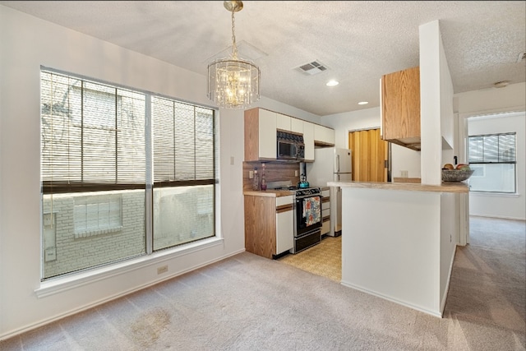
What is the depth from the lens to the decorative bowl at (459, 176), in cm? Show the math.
Opposite edges: (441, 173), (473, 172)
True span across the view ~ 32.7 cm
Apparent span = sqrt((473 - 441)**2 + (173 - 172)**2) = 32 px
Focal length ~ 240 px
Depth = focal length * true span / apparent span = 240 * 32.7 / 32 = 245.3 cm
